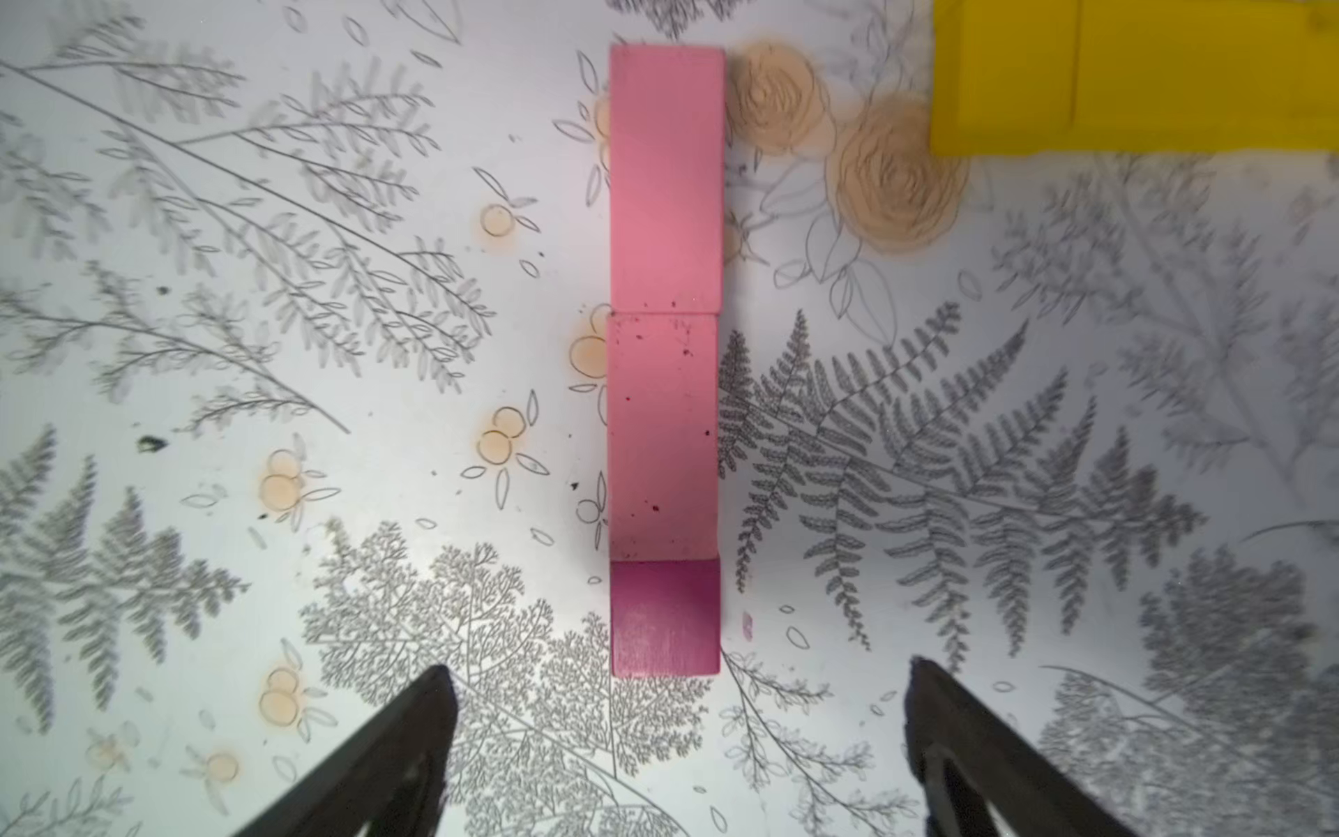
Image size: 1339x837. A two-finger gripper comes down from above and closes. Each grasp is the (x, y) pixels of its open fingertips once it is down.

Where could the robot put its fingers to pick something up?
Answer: [[568, 375], [752, 376]]

